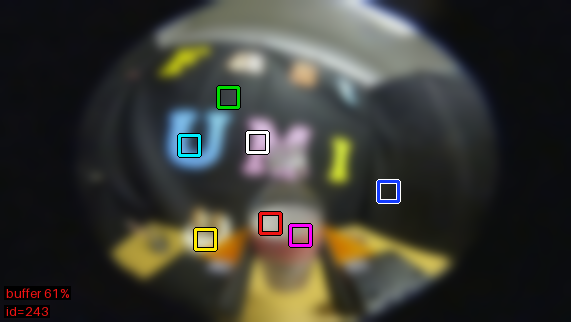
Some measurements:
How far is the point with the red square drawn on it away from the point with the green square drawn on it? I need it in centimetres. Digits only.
71

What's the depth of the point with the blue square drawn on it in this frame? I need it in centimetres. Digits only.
89

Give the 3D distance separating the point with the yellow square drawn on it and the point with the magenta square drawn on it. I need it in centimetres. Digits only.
30

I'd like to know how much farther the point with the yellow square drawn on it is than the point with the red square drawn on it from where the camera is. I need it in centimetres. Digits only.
17

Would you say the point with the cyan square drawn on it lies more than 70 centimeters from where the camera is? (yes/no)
No

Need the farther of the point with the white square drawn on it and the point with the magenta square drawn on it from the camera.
point with the white square drawn on it

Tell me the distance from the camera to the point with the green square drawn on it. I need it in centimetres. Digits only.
59

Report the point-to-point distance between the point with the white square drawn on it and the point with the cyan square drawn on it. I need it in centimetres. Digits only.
31

